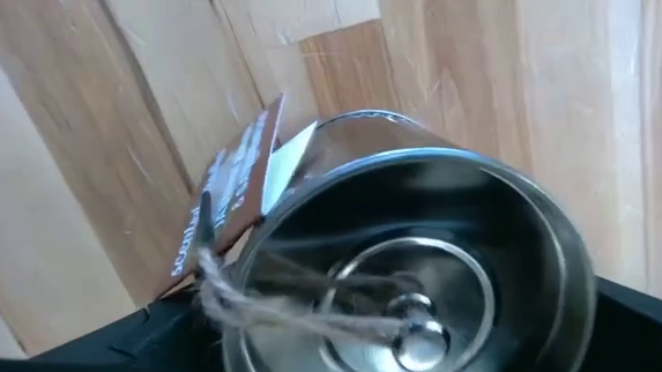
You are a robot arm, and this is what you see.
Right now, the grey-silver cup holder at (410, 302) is 1.4 in from the gripper tips.
